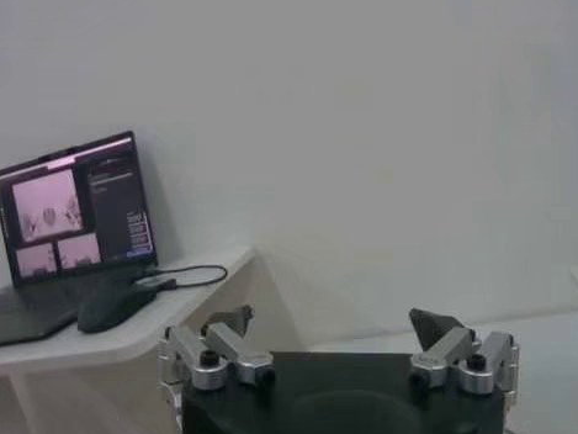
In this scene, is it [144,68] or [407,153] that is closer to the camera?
[407,153]

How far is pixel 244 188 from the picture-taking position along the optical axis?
0.732 metres

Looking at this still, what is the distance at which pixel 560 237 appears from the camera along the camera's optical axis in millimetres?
595

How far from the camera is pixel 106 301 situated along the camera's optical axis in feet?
1.724

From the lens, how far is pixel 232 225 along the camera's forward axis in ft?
2.469

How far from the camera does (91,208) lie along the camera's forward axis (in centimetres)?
79.6

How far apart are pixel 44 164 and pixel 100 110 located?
0.529ft

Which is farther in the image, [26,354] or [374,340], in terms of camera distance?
[374,340]

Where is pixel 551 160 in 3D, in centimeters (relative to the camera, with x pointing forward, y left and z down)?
(57.9, -39.5, -8.4)

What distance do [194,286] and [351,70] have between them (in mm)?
409

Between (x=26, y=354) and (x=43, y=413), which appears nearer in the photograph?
(x=26, y=354)

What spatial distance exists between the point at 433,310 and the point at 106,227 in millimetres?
616

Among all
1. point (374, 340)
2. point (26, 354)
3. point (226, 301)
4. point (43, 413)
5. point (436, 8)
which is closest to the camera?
point (26, 354)

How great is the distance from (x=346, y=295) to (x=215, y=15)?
20.79 inches

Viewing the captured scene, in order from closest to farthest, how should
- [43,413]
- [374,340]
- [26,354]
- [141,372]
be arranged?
[26,354] < [374,340] < [141,372] < [43,413]

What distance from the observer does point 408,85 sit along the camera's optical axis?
61.9cm

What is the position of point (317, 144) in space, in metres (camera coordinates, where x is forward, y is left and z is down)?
(0.679, -0.048, -0.121)

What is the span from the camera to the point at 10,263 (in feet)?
2.885

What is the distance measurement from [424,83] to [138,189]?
0.530 meters

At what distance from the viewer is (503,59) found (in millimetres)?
572

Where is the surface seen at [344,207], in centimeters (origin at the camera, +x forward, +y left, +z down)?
(68.6, -9.5, -1.6)

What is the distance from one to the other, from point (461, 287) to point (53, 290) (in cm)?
70.8

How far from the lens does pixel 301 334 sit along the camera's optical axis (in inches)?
29.82
